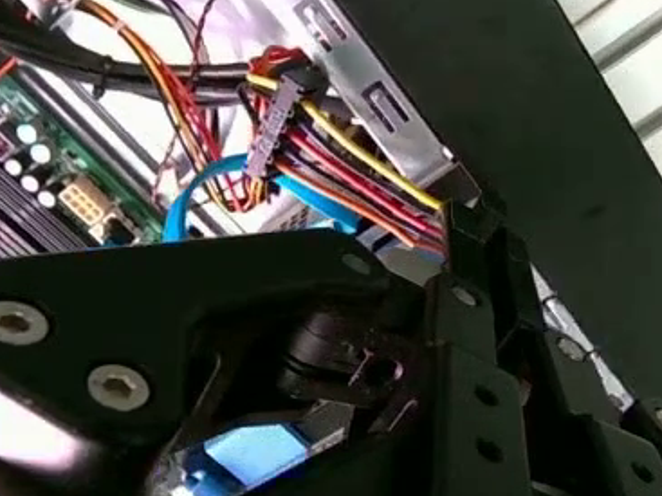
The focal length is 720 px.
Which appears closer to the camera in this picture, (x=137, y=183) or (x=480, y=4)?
(x=480, y=4)

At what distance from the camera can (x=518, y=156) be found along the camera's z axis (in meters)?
0.157

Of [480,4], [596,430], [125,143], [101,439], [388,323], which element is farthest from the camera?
[125,143]

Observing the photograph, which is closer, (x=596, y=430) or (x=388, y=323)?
(x=596, y=430)

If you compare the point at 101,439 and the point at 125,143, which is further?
the point at 125,143

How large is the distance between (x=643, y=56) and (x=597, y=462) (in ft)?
0.898

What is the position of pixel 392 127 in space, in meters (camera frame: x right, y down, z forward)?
(0.014, -0.027, 0.161)

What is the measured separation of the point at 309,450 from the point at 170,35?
182mm

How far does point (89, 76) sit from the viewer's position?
0.888 ft

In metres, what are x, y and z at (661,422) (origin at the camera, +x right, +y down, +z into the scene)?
(0.055, 0.029, 0.111)

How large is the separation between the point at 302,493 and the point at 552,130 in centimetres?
10.8

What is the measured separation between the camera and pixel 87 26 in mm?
318

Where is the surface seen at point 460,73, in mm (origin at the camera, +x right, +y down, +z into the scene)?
(27, -36, 149)

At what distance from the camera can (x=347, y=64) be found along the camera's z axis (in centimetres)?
15.6

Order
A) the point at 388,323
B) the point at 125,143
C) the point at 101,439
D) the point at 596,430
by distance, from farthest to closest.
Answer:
the point at 125,143 → the point at 388,323 → the point at 596,430 → the point at 101,439

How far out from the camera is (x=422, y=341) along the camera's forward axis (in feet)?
0.354

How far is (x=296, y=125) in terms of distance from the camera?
15.8 cm

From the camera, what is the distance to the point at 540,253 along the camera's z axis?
168 millimetres

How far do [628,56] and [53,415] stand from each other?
0.311 metres

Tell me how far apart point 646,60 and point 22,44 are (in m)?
0.251

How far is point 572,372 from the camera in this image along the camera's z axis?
0.114 meters

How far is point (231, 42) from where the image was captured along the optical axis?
12.51 inches
